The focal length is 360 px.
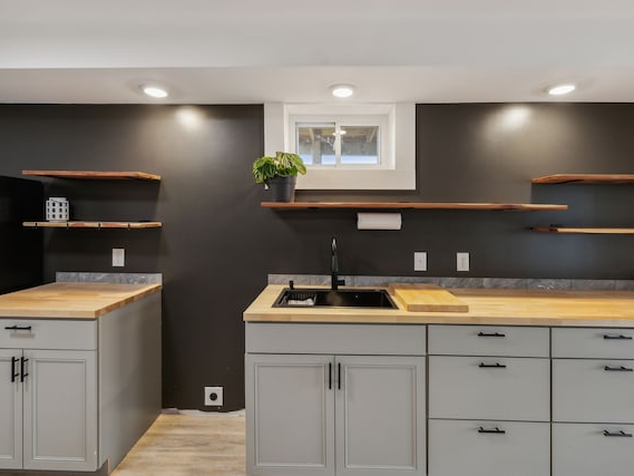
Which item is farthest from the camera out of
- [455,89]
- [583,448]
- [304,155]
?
[304,155]

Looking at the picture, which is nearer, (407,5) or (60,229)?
(407,5)

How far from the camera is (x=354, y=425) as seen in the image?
5.40ft

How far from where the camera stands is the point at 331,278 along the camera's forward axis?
2.22m

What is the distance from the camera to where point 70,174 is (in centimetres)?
211

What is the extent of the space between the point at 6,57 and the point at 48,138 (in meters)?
0.62

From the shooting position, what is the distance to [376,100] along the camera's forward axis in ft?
7.14

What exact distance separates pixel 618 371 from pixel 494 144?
1.38 meters

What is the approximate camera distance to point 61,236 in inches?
92.9

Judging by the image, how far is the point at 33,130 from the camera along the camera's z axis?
2351mm

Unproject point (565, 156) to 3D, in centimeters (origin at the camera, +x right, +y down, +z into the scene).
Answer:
(155, -51, 220)

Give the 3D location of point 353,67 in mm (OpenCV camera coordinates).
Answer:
(183, -845, 1767)

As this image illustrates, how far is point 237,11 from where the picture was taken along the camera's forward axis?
5.73ft

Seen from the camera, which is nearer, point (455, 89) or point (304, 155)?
point (455, 89)

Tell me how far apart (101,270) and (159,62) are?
1.36 meters

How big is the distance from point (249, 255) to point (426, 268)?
1.14 meters

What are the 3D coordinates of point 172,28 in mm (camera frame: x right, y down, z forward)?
(-720, -1044, 1797)

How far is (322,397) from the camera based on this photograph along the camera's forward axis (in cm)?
165

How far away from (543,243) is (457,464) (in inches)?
55.2

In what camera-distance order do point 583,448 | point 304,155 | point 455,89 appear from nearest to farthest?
point 583,448
point 455,89
point 304,155

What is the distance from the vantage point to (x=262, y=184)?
7.60 feet

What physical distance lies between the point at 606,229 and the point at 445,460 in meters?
1.65

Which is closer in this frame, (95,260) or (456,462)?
(456,462)
